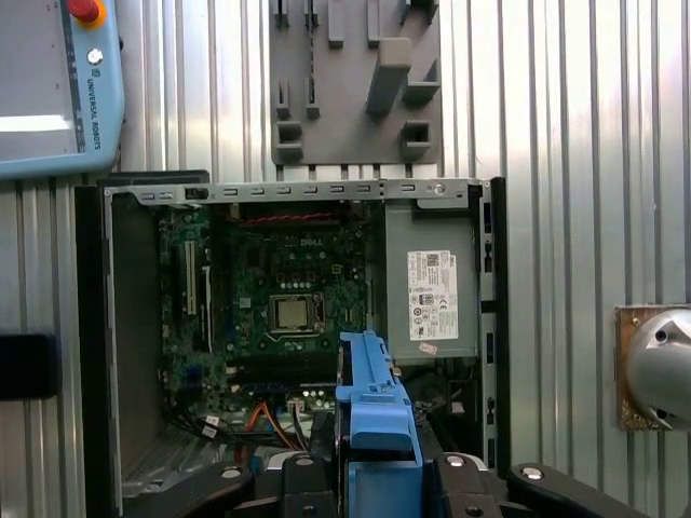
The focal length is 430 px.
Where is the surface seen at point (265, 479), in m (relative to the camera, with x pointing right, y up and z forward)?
(-0.021, -0.055, 0.108)

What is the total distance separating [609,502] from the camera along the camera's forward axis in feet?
0.311

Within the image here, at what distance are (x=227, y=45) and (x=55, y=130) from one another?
222 millimetres

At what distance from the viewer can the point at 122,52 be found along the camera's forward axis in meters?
0.515

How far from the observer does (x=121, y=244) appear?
1.248 ft

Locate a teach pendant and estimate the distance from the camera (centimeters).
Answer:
[43, 87], 48.4 centimeters

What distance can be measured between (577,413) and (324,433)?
1.713ft

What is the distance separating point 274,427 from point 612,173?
1.686 ft

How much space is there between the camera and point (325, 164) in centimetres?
52.1

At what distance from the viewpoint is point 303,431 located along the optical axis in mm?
473

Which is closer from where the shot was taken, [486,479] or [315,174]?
[486,479]

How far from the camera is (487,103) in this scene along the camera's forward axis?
0.530 m

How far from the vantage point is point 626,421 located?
1.744 feet

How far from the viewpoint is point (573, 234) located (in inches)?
21.06

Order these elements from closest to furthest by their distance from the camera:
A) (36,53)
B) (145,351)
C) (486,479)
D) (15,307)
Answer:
(486,479) < (145,351) < (36,53) < (15,307)

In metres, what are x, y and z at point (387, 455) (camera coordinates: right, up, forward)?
(0.012, -0.055, 0.122)

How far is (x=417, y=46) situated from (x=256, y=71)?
0.200 m

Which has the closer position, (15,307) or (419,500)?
(419,500)
